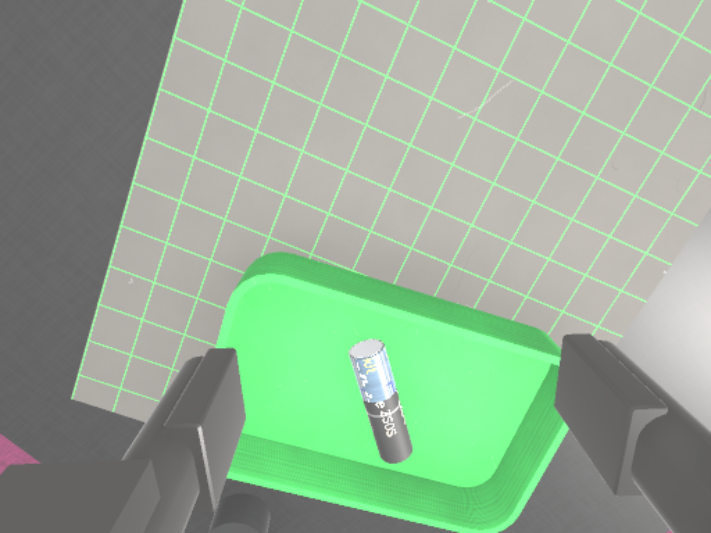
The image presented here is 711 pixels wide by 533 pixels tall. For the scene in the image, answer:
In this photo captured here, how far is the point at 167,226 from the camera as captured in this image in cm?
21.4

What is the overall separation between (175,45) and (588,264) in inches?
8.47

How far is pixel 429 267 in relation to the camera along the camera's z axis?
0.736ft

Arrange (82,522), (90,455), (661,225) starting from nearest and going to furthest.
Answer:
(82,522) → (661,225) → (90,455)

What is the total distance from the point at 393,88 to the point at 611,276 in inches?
5.65

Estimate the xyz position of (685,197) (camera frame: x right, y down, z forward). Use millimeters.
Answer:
(158, -33, 217)

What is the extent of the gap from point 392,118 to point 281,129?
50 millimetres

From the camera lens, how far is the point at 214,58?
191mm

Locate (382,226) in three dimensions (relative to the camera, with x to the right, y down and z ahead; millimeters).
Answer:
(13, -19, 217)

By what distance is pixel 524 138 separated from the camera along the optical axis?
20.6 centimetres

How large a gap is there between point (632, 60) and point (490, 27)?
0.064 meters

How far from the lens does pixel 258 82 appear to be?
195mm

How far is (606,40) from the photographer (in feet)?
0.636

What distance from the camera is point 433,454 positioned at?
10.14 inches

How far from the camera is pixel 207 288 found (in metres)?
0.224

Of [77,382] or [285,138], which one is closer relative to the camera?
[285,138]

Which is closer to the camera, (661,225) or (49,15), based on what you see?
(49,15)

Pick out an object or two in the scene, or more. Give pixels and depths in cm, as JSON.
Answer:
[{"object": "tray", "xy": [440, 379], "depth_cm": 24.2}, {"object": "battery", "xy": [381, 400], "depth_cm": 22.3}]
